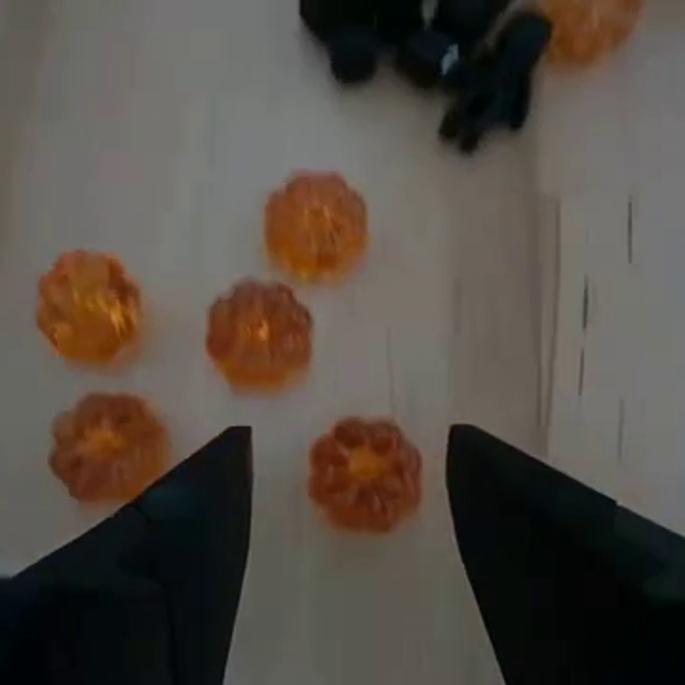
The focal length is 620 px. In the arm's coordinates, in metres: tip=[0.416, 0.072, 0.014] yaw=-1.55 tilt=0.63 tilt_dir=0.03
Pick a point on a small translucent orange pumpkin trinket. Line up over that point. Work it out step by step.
Small translucent orange pumpkin trinket: pixel (364, 482)
Going straight down, the gripper lands at: (333, 461)
Gap right in the image: about 0.007 m
Gap up in the image: about -0.004 m
Image right, in the arm's axes = (cos(yaw), sin(yaw)) = (cos(-1.55), sin(-1.55)) = (0.021, -1.000)
Image up, in the arm's axes = (-sin(yaw), cos(yaw)) = (1.000, 0.021)
Move = gap right * image right + gap up * image up = 0.007 * (0.021, -1.000) + (-0.004) * (1.000, 0.021) = (-0.004, -0.007) m
New position = tip + move = (0.416, 0.072) + (-0.004, -0.007) = (0.412, 0.065) m
Length of the move = sqrt((-0.004)^2 + (-0.007)^2) = 0.008 m
Already lined up (within 0.02 m)? 0.008 < 0.02, so yes
